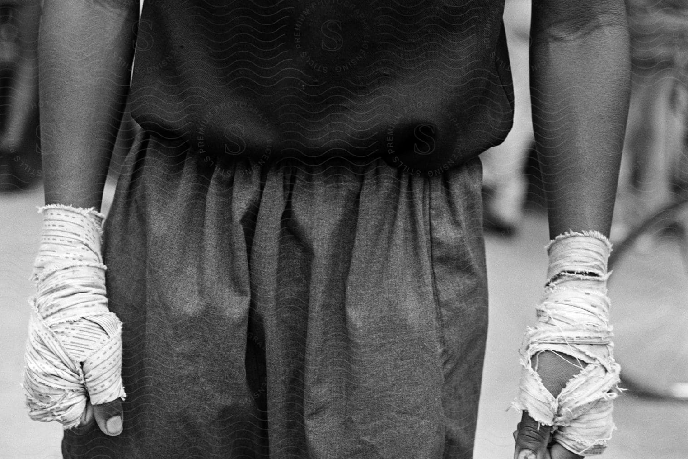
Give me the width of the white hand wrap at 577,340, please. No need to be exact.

About 7cm.

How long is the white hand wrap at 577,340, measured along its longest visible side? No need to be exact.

Somewhere around 17cm.

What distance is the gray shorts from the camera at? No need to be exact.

121cm from the camera.

